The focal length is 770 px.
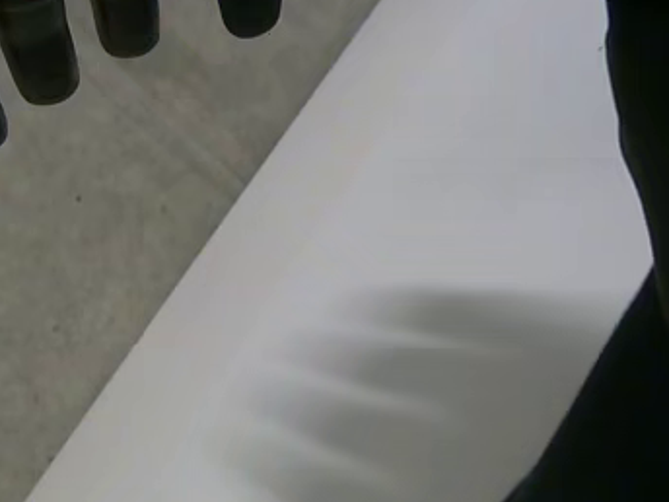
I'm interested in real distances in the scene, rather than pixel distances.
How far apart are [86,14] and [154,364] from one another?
0.23 m

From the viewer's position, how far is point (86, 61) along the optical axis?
0.50 meters

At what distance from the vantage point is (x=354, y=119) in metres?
0.48

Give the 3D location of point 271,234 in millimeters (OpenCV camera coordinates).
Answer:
(-38, -9, 459)

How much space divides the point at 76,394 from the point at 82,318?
51 mm

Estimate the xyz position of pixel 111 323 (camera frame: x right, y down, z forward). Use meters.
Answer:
(-0.151, 0.049, 0.506)

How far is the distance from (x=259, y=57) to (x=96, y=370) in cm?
25.2

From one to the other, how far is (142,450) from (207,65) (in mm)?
279

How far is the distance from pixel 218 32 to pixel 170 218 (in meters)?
0.14

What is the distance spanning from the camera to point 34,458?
47.9 cm

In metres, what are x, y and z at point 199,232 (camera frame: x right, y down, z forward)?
(-0.096, -0.013, 0.538)

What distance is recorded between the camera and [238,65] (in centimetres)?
55.4

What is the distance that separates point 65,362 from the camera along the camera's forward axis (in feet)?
1.61

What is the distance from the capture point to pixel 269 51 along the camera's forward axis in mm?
566

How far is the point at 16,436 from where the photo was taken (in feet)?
1.56

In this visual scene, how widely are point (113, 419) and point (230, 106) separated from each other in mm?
236

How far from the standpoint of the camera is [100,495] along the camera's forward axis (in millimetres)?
398

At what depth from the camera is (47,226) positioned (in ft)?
1.60
